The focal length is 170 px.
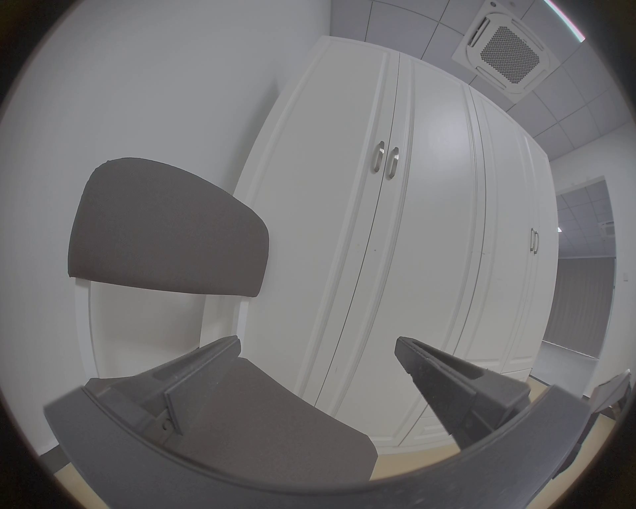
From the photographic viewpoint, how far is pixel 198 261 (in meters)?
0.264

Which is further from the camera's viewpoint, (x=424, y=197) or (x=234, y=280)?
(x=424, y=197)

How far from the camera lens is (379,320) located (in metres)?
0.430

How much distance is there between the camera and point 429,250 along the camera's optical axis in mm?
433

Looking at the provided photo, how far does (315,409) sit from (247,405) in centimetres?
12.9

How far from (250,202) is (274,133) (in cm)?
23.4

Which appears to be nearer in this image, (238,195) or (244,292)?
(244,292)

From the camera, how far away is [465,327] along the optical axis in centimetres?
42.4

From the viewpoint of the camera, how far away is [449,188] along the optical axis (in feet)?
1.430

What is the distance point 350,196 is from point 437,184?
0.938 ft

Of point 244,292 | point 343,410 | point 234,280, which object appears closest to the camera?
point 234,280

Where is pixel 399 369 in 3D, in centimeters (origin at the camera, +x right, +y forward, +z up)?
(24.6, 42.4, -34.1)

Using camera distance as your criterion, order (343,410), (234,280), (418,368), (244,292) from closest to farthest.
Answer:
(418,368)
(234,280)
(244,292)
(343,410)

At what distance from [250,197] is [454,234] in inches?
23.87

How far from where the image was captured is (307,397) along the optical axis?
0.427m

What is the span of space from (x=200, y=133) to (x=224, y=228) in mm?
451

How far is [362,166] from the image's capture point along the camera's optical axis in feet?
1.450

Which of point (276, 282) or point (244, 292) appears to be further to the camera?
point (276, 282)

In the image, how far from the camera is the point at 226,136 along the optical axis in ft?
1.793

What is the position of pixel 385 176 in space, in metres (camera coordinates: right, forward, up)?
(0.191, 0.440, 0.221)

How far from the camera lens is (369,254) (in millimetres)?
435

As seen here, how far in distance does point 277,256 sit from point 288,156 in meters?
0.286

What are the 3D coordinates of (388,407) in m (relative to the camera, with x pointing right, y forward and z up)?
(0.231, 0.421, -0.501)
